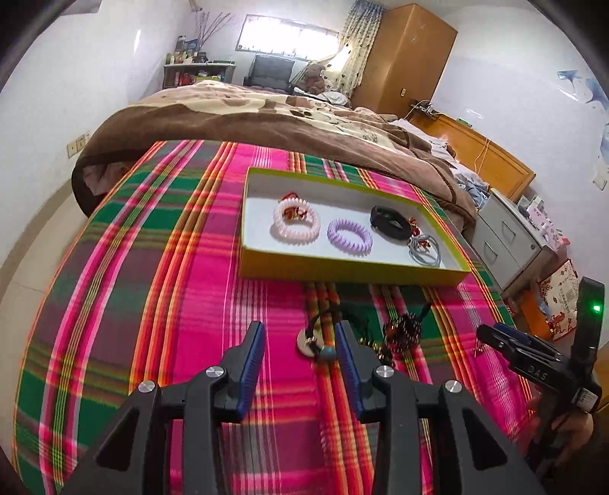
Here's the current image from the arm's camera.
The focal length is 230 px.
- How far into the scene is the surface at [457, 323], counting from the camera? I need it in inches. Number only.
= 9
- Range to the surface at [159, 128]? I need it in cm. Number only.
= 52
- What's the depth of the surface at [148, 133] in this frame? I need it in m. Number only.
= 0.51
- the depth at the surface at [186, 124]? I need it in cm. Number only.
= 56
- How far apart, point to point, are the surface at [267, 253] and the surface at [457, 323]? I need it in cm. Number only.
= 23
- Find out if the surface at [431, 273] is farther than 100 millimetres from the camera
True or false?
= True
